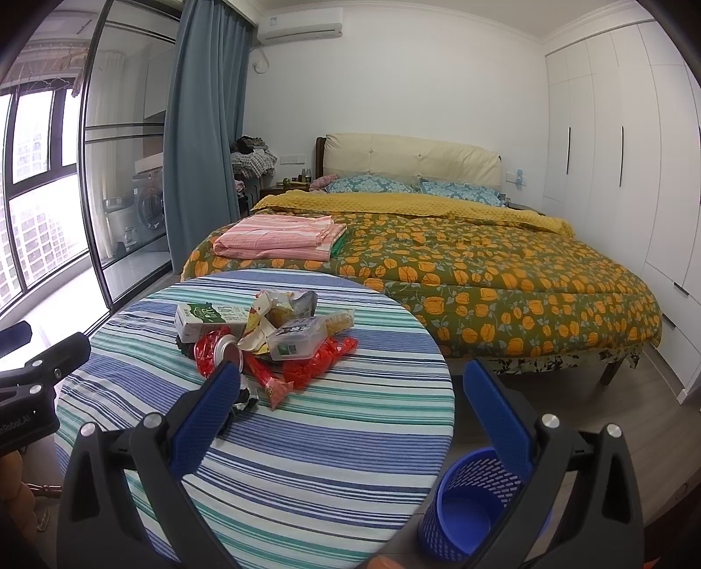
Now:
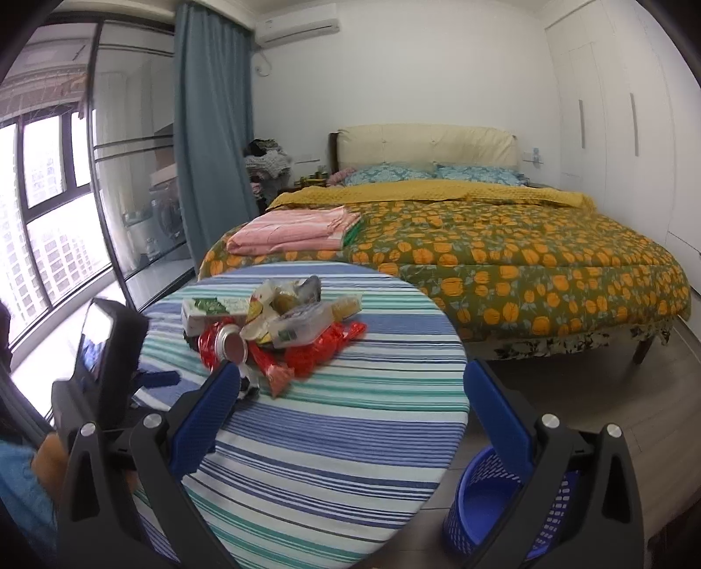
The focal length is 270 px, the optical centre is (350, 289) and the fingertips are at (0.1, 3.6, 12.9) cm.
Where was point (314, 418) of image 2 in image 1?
[313, 429]
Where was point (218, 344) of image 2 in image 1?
[217, 354]
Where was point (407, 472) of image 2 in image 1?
[404, 479]
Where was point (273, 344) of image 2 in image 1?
[271, 356]
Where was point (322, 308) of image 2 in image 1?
[319, 324]
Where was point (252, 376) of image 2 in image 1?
[251, 387]
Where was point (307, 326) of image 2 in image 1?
[307, 342]
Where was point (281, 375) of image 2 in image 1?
[281, 388]
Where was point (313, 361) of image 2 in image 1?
[309, 375]
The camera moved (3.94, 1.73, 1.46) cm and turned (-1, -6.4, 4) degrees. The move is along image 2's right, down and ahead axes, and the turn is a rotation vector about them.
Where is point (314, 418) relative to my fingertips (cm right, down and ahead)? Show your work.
Match in image 1: (313, 429)
Lens distortion: noticeable, but triangulation still works here
With the camera's turn undone = (313, 429) rotated by (1, 6.4, -4) degrees = (353, 423)
Parallax in x = 353 - 314 = 39 px
Pixels from centre = 353 - 350 = 3 px
Depth = (focal length × move right - pixels from centre × move ahead) / parallax = (270 × 3.94 - 3 × 1.46) / 39 = (1063.8 - 4.38) / 39 = 1059.42 / 39 = 27.2 cm
Right of the camera ≈ -4.0 cm
Down from the camera ≈ 14.2 cm
Offset = (right, down, depth) - fingertips = (-4.0, 14.2, 27.2) - (0.1, 3.6, 12.9) = (-4.1, 10.6, 14.3) cm
Would closing now pinch that exact spot? no
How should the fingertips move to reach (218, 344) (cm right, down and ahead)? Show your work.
Match in image 1: (217, 354)
Lens distortion: noticeable, but triangulation still works here
With the camera's turn undone = (217, 354) rotated by (1, 6.4, -4) degrees = (257, 354)
Parallax in x = 257 - 218 = 39 px
Pixels from centre = 257 - 350 = -93 px
Depth = (focal length × move right - pixels from centre × move ahead) / parallax = (270 × 3.94 - (-93) × 1.46) / 39 = (1063.8 - (-135.78)) / 39 = 1199.58 / 39 = 30.8 cm
Right of the camera ≈ -16.6 cm
Down from the camera ≈ 7.0 cm
Offset = (right, down, depth) - fingertips = (-16.6, 7.0, 30.8) - (0.1, 3.6, 12.9) = (-16.7, 3.4, 17.9) cm
Would closing now pinch that exact spot? no
